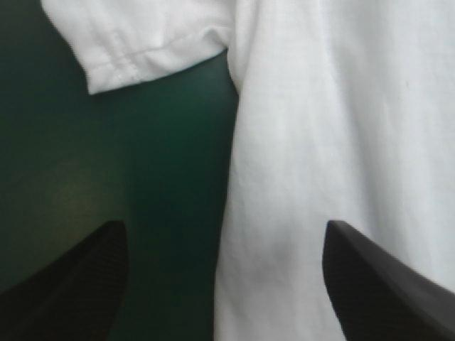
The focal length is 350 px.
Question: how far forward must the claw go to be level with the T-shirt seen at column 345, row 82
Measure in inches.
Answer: approx. 1.4 in

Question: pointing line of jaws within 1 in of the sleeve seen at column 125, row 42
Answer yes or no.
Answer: no

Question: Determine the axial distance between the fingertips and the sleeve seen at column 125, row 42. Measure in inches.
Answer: approx. 1.5 in

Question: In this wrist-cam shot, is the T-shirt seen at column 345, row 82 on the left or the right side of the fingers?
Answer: right

